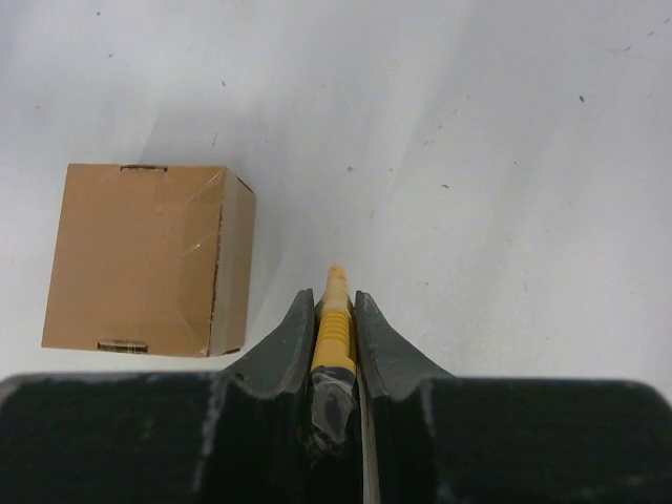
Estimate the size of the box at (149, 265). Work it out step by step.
Physical size ≈ 10.9 cm
Edge pixels: (143, 353), (156, 166)
Size in the image = sqrt((156 - 143)^2 + (353 - 166)^2) = 187 px
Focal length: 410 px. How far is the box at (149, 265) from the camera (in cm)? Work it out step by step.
Distance from the camera = focal length * physical size / size in the image = 410 * 10.9 / 187 = 23.9 cm
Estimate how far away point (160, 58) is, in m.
0.320
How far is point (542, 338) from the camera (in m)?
0.266
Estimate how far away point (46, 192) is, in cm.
31.3
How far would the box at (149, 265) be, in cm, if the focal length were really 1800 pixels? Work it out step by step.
Distance from the camera = focal length * physical size / size in the image = 1800 * 10.9 / 187 = 104.9 cm
